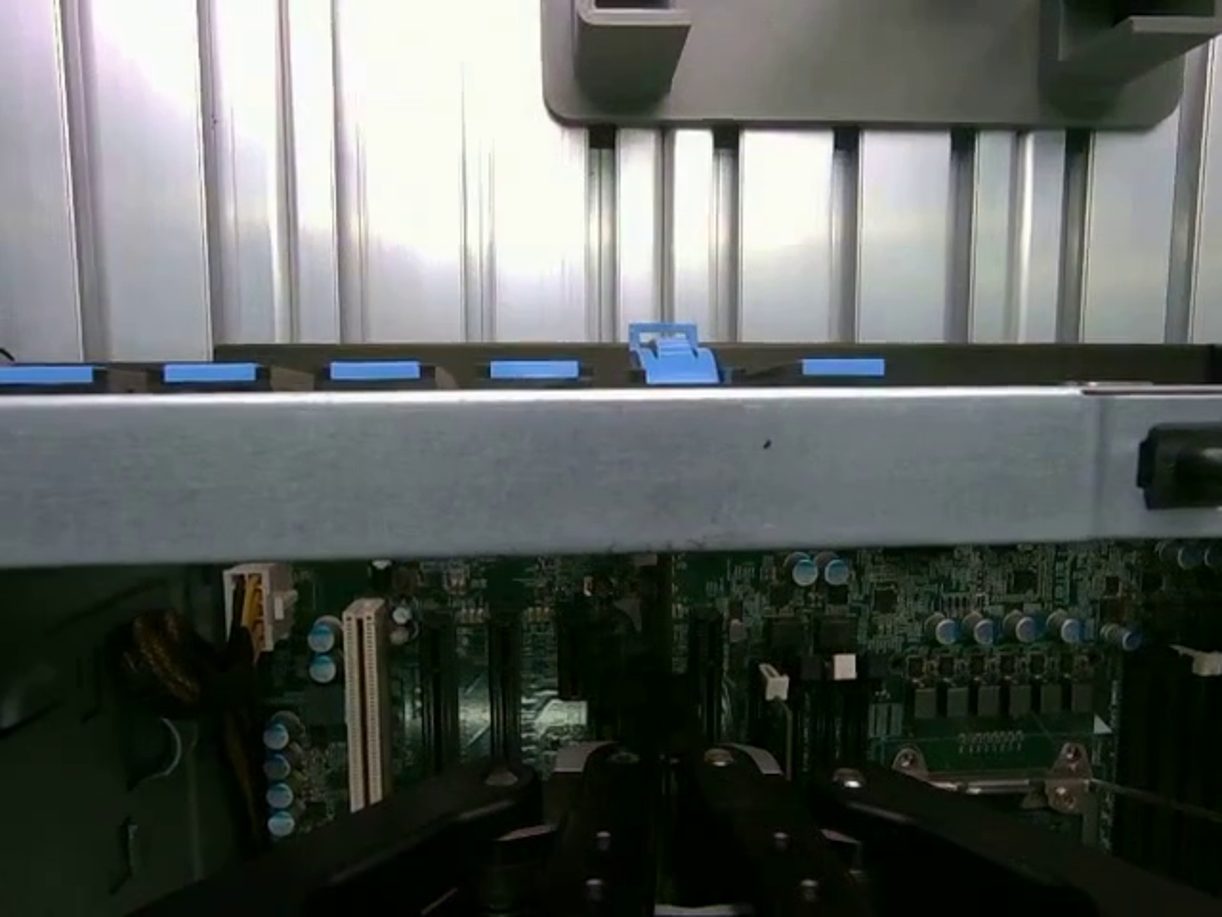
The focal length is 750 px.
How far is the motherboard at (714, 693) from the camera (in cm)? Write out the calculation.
Real size: about 27.5 cm
Endpoints: (262, 693), (1119, 693)
Size in pixels = 1119 - 262 = 857 px
Distance = focal length * real size / size in pixels = 750 * 27.5 / 857 = 24.1 cm
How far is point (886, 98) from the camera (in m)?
0.24
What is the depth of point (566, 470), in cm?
7.7
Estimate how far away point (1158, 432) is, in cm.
8.0
